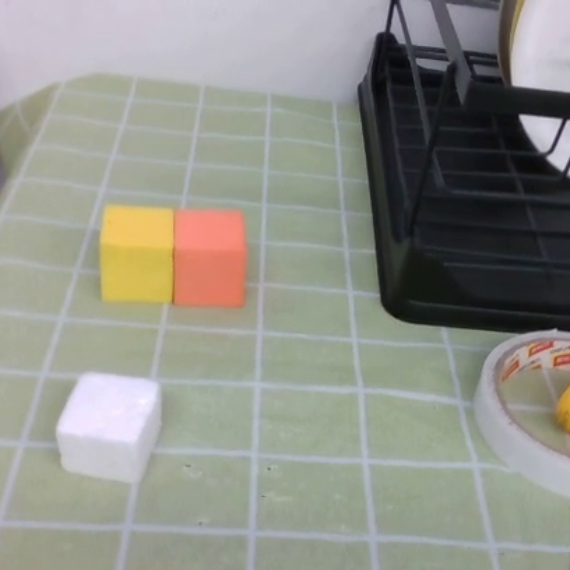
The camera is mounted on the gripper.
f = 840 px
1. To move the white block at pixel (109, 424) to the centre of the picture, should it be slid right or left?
right
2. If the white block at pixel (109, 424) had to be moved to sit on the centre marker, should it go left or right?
right
